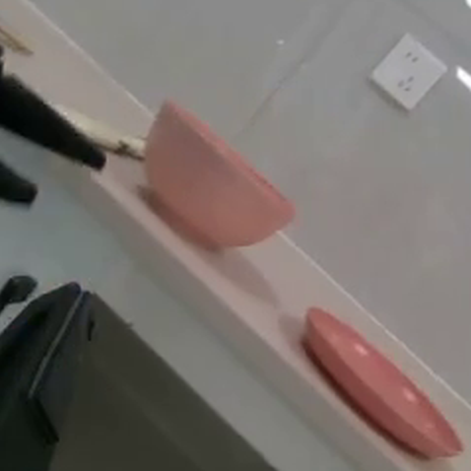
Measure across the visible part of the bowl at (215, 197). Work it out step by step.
Real span ≈ 12.9 cm
Opposite edges: (148, 138), (262, 239)
Span in the image = √((262 − 148)² + (239 − 138)²) = 152 px
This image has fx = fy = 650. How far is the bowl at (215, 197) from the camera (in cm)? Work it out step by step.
Depth = focal length × real span / span in the image = 650 × 12.9 / 152 = 55.2 cm
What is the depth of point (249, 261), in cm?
63.3
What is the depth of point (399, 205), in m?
1.037
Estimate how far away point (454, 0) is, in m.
1.003
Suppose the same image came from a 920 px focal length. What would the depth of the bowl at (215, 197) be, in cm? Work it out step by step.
Depth = focal length × real span / span in the image = 920 × 12.9 / 152 = 78.1 cm
